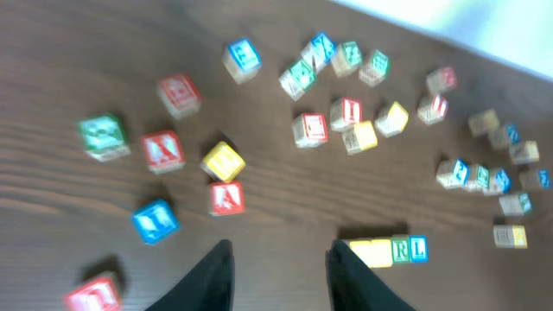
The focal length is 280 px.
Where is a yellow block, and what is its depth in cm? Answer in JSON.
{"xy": [223, 161], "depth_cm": 28.8}
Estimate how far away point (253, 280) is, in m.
0.30
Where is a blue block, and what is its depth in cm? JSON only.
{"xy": [154, 219], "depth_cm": 25.3}
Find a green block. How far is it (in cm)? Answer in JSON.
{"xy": [400, 242], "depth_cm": 34.8}
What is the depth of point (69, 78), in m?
0.28
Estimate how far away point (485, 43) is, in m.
0.54
